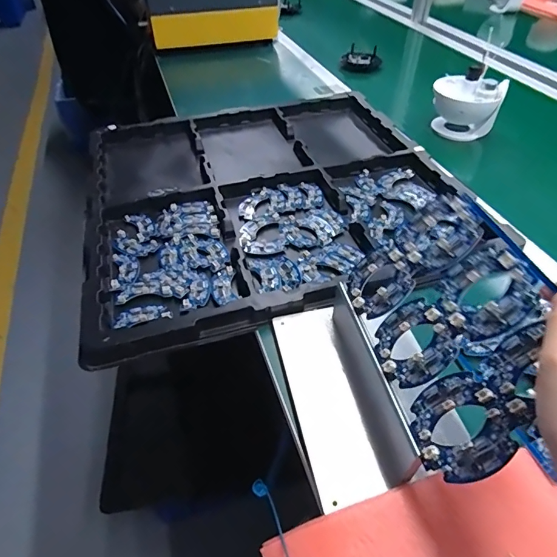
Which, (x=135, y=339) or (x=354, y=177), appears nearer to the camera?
(x=135, y=339)

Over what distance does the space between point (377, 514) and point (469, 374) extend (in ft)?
0.41

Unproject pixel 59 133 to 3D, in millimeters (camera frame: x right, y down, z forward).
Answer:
(-1049, -695, 1933)

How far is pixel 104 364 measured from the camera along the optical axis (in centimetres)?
41.7

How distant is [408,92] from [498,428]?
1449mm

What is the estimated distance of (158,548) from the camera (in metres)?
0.91

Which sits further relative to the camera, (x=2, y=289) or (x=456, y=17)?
(x=456, y=17)

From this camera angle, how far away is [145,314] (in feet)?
1.48

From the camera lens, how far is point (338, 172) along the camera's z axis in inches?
25.21

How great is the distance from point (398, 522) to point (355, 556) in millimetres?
39

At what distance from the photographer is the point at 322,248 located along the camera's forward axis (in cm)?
52.6

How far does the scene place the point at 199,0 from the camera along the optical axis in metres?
1.02

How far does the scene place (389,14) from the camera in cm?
130.0

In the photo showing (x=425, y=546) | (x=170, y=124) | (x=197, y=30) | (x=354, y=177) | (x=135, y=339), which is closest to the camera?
(x=425, y=546)

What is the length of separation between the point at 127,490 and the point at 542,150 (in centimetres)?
97.6

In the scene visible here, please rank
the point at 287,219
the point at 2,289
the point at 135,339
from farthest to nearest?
1. the point at 2,289
2. the point at 287,219
3. the point at 135,339

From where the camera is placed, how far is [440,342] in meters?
0.31

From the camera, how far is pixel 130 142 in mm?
735

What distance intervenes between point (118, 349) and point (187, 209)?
0.812 feet

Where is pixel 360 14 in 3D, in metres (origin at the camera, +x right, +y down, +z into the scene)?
(0.290, -0.938, 1.436)

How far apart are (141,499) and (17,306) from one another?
49.74 inches

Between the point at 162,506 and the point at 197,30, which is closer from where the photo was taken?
the point at 162,506

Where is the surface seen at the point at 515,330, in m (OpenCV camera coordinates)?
(0.159, 0.035, 0.272)
